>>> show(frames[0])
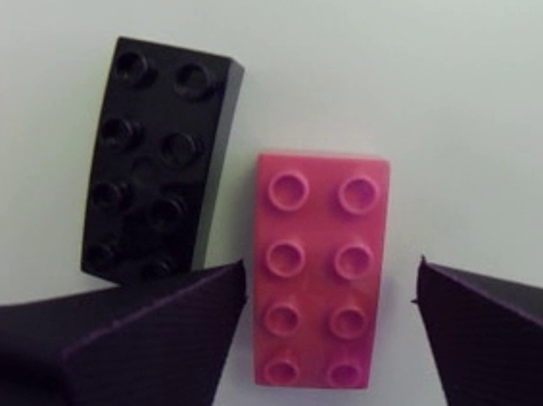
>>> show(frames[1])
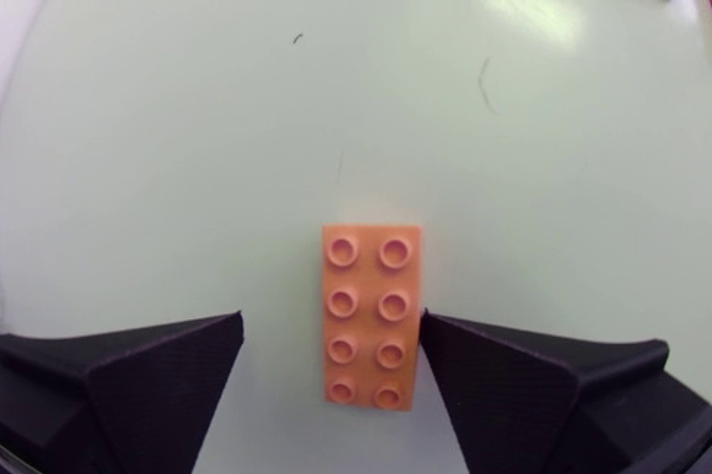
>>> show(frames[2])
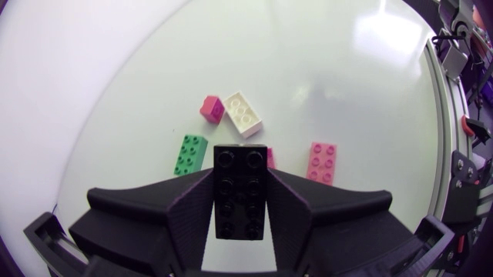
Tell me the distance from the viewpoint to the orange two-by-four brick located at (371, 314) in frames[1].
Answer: 100 mm
